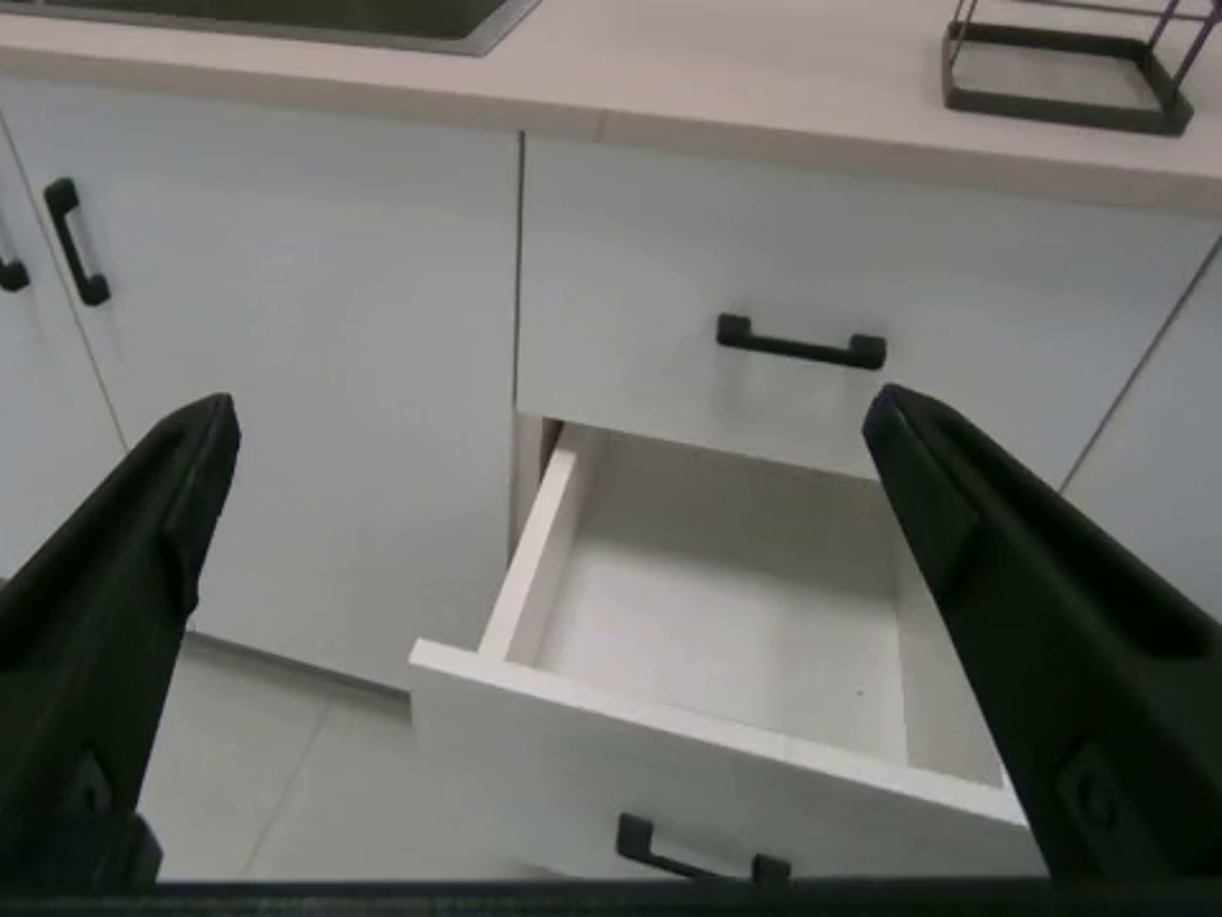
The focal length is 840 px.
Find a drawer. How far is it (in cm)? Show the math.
Pixel: (1014, 291)
Opposite edges: (522, 285), (1136, 359)
Size in pixels = √((1136 − 522)² + (359 − 285)²) = 618 px
Physical size ≈ 37.1 cm
Depth = focal length × physical size ÷ size in pixels = 840 × 37.1 ÷ 618 = 50.4 cm
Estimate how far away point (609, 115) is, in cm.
46.6
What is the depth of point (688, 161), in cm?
48.3
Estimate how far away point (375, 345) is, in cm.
63.3
